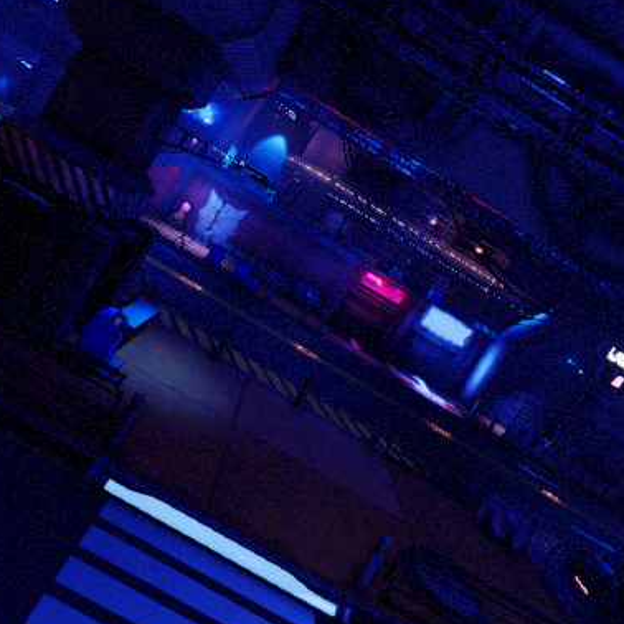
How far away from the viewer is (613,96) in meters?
13.7

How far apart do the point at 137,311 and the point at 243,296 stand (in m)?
14.3

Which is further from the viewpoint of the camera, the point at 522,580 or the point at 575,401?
the point at 575,401

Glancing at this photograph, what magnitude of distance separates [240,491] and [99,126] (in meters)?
8.45

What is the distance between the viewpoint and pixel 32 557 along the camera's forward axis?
711 cm

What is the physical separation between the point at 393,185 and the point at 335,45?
2711cm

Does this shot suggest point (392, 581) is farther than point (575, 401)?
No

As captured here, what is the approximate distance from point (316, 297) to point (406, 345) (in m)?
7.80

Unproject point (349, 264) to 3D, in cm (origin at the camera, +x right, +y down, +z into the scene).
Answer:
(252, -337, 3561)

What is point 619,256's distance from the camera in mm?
15754

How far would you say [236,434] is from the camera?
12891 millimetres

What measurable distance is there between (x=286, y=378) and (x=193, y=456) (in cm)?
881

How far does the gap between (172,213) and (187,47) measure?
82.1 feet

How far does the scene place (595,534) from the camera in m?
24.8

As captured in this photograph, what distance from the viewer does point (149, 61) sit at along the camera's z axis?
1097 cm

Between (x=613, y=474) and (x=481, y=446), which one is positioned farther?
(x=613, y=474)

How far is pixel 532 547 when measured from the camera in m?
18.3

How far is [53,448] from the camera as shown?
29.9 ft

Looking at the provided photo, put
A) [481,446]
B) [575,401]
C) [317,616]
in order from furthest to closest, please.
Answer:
[575,401], [481,446], [317,616]

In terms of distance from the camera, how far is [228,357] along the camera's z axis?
1816cm

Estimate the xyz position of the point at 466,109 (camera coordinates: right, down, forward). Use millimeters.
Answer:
(4570, -6027, 14922)

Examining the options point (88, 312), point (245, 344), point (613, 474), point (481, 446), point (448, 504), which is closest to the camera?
point (88, 312)

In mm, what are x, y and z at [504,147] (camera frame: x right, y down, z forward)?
(5707, -4921, 15080)
